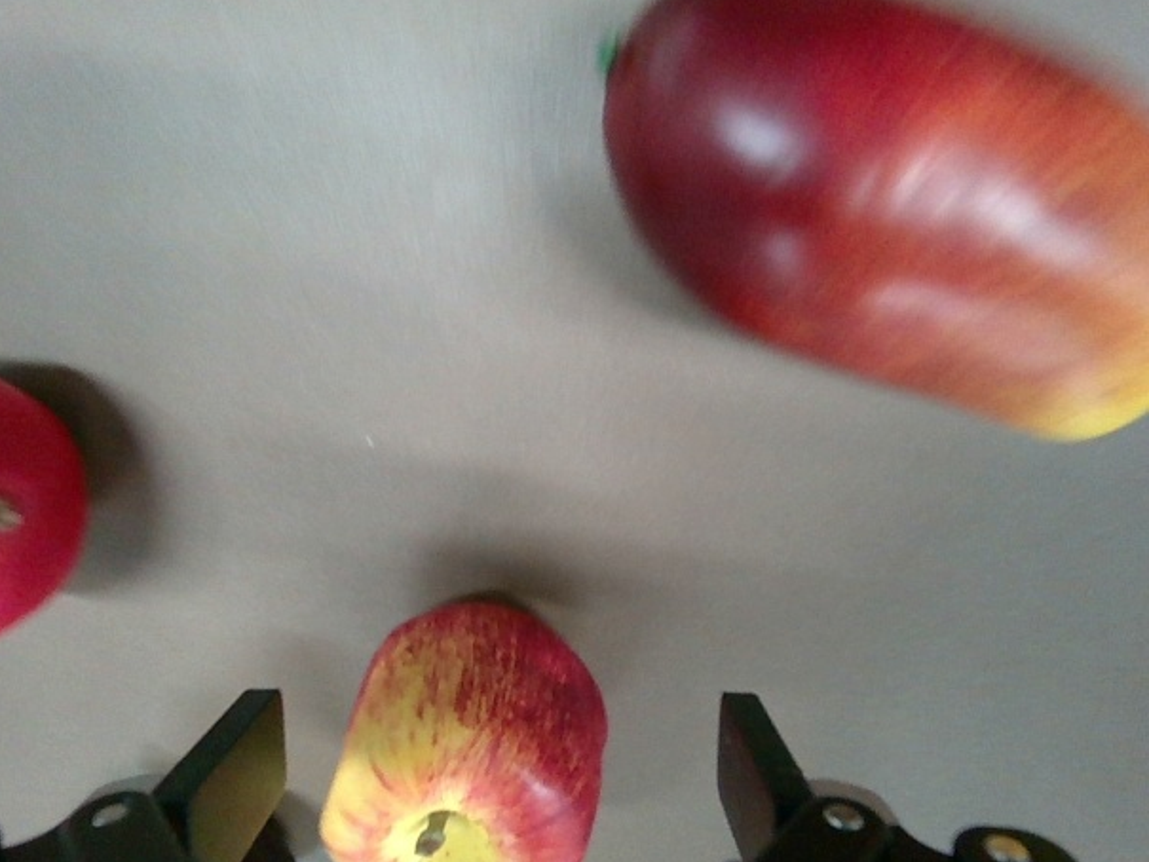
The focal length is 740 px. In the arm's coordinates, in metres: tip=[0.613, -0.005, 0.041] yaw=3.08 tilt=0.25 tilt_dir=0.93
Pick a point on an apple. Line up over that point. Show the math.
Apple: pixel (475, 762)
Going straight down, the gripper lands at: (501, 732)
Error right in the image: about -0.004 m
Error up in the image: about -0.001 m
Image right, in the arm's axes = (cos(yaw), sin(yaw)) = (cos(3.08), sin(3.08)) = (-0.998, 0.062)
Image up, in the arm's axes = (-sin(yaw), cos(yaw)) = (-0.062, -0.998)
Move = error right * image right + error up * image up = -0.004 * (-0.998, 0.062) + (-0.001) * (-0.062, -0.998) = (0.004, 0.001) m
New position = tip + move = (0.613, -0.005) + (0.004, 0.001) = (0.617, -0.004) m
Distance to move = sqrt(0.004^2 + 0.001^2) = 0.004 m
Lined up already (within 0.02 m)? 0.004 < 0.02, so yes
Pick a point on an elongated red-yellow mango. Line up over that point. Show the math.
Elongated red-yellow mango: pixel (885, 198)
Going straight down, the gripper lands at: (501, 732)
Error right in the image: about 0.068 m
Error up in the image: about 0.110 m
Image right, in the arm's axes = (cos(yaw), sin(yaw)) = (cos(3.08), sin(3.08)) = (-0.998, 0.062)
Image up, in the arm's axes = (-sin(yaw), cos(yaw)) = (-0.062, -0.998)
Move = error right * image right + error up * image up = 0.068 * (-0.998, 0.062) + 0.110 * (-0.062, -0.998) = (-0.075, -0.106) m
New position = tip + move = (0.613, -0.005) + (-0.075, -0.106) = (0.538, -0.111) m
Distance to move = sqrt((-0.075)^2 + (-0.106)^2) = 0.130 m
Lined up already (within 0.02 m)? 0.130 >= 0.02, so no
